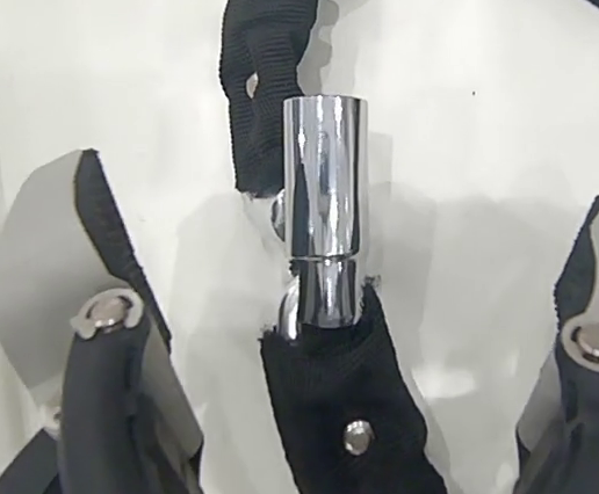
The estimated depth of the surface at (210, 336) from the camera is 6.0 in.
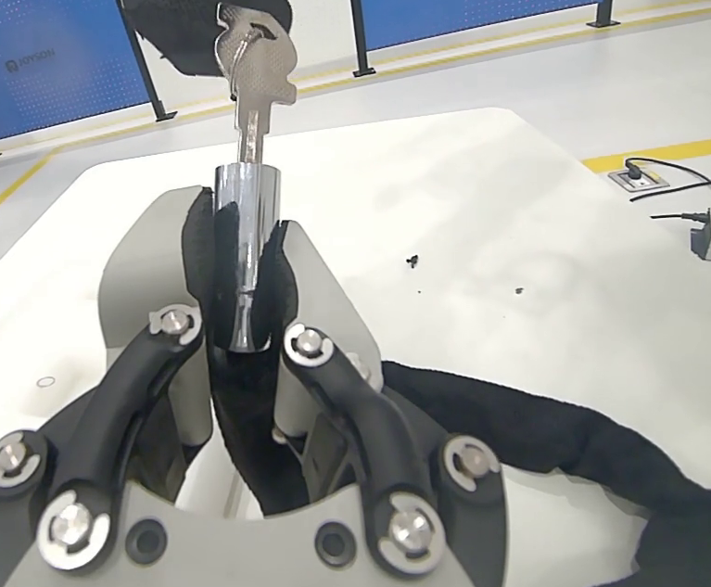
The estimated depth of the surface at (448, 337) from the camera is 11.8 in.
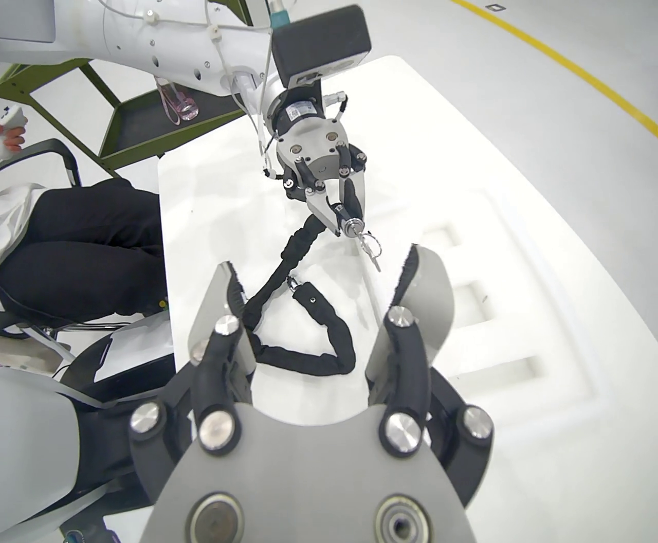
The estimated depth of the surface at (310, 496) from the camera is 1.9 in.
